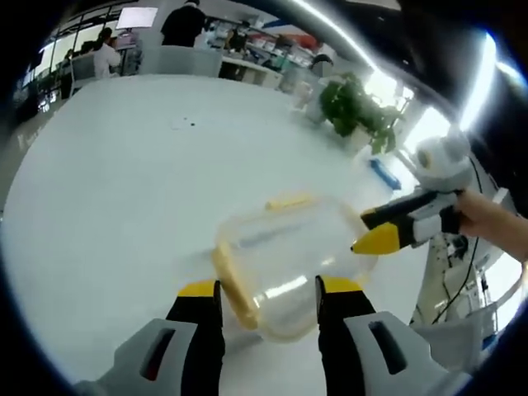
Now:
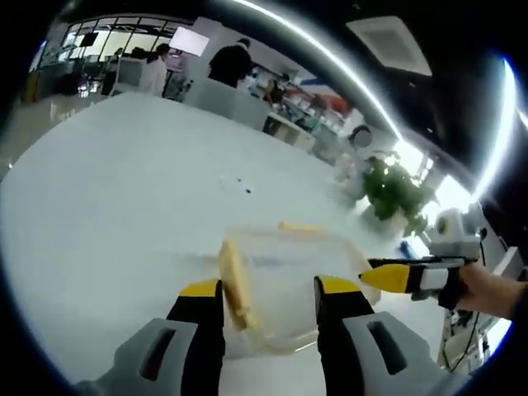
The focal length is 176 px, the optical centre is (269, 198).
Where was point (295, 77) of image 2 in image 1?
[256, 22]
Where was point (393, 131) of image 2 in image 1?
[366, 63]
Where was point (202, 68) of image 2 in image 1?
[155, 37]
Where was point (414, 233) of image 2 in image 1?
[384, 149]
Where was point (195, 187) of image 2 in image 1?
[148, 132]
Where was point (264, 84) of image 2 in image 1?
[224, 34]
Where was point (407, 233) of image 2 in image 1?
[377, 150]
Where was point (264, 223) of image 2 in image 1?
[204, 144]
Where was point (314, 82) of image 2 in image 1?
[277, 24]
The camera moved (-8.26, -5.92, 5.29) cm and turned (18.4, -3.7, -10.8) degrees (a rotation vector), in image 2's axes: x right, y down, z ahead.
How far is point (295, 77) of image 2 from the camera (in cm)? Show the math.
In image 1: (256, 22)
Lens distortion: too large to triangulate
Depth ≈ 400.8 cm
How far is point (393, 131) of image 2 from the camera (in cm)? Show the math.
In image 1: (366, 63)
Lens distortion: too large to triangulate
Depth ≈ 416.5 cm
